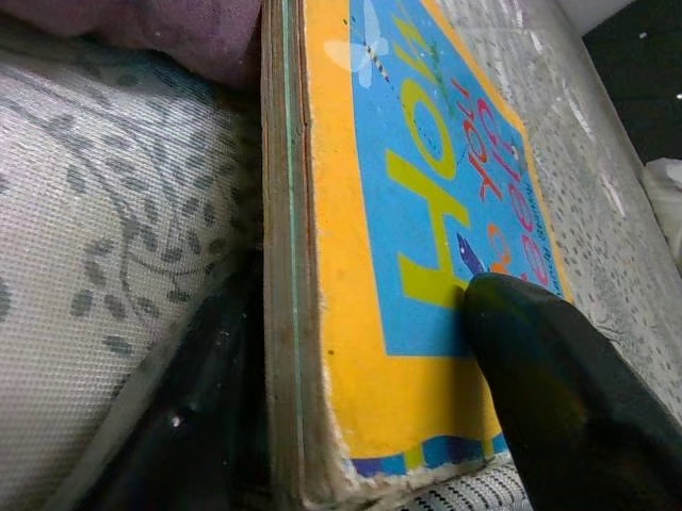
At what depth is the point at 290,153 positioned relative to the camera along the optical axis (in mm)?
79

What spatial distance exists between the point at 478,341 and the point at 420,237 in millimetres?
27

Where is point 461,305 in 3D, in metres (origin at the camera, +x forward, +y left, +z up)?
(0.105, -0.029, -0.013)

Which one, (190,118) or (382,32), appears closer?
(190,118)

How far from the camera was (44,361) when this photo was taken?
0.222 feet

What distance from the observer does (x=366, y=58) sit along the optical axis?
4.44 inches

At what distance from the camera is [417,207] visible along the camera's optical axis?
0.108 meters

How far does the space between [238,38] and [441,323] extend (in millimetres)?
78

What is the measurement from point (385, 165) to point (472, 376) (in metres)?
0.052

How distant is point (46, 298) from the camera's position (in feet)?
0.232

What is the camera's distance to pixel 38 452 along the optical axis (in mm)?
64

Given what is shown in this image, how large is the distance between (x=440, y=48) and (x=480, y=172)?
0.056 metres

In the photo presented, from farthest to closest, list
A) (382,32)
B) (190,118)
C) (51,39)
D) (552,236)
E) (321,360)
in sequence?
(552,236) > (382,32) > (190,118) > (51,39) > (321,360)

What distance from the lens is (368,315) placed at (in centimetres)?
7.5

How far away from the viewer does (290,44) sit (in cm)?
9.0

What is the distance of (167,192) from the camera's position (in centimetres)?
9.4

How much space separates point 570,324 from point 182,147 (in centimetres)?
8.8

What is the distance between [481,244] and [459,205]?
1.4 centimetres

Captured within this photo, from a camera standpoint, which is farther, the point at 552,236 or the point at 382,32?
the point at 552,236

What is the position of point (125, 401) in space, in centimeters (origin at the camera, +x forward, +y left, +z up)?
(6.6, 3.3, -2.3)

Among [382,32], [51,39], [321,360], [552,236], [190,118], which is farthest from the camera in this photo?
[552,236]

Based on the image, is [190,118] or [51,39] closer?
[51,39]

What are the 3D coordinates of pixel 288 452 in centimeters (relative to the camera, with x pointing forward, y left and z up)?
(6.3, 0.8, -2.9)
